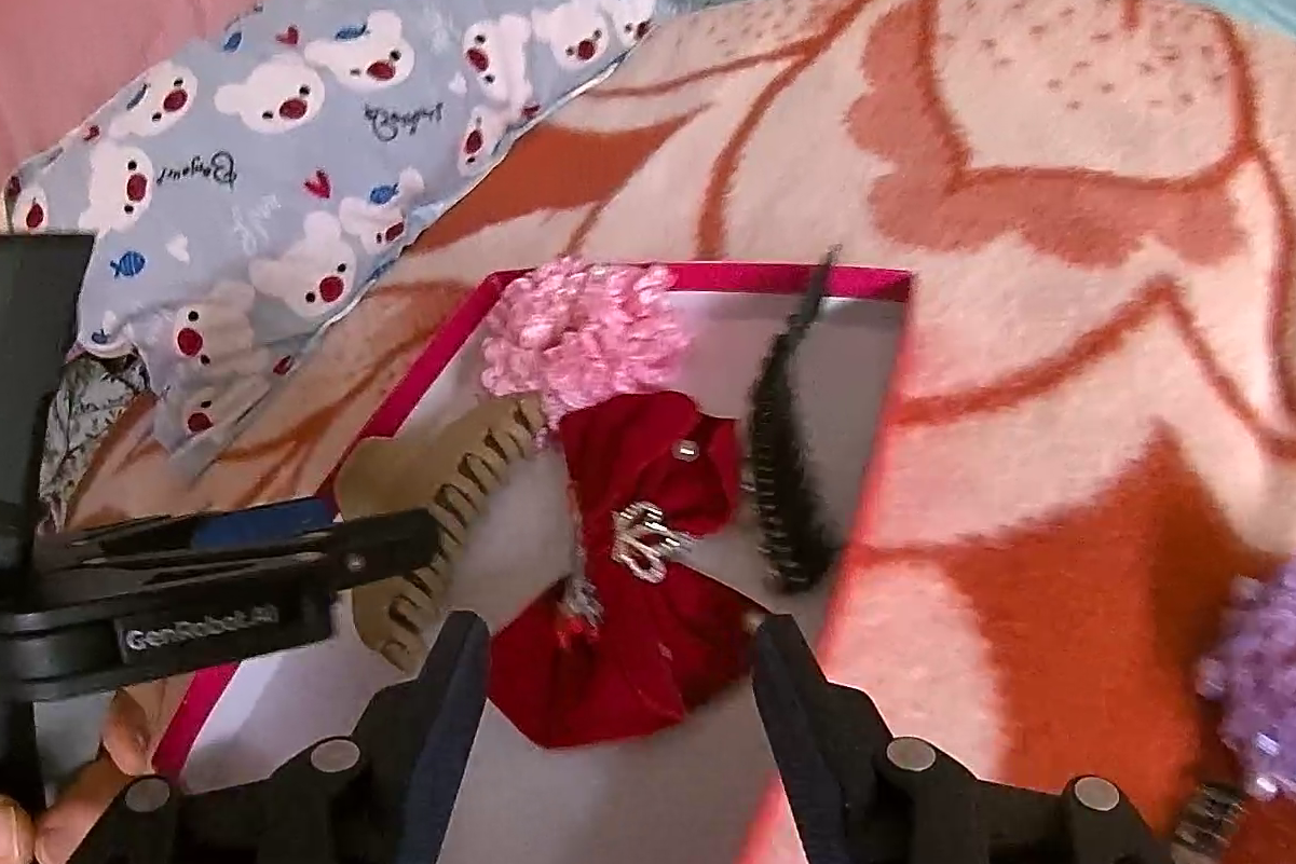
In reality, the pink pom-pom flower near (578, 336) is 8.3cm wide.
The distance from the pink pom-pom flower near (578, 336) to the pink-rimmed box near (428, 389) is 9.3cm.
Between the dark comb clip near (779, 471) and the pink-rimmed box near (428, 389), the one that comes first in depth is the dark comb clip.
Of the bear-print pillow near (321, 114) and the silver crown near (644, 540), the one farther from the camera is the bear-print pillow.
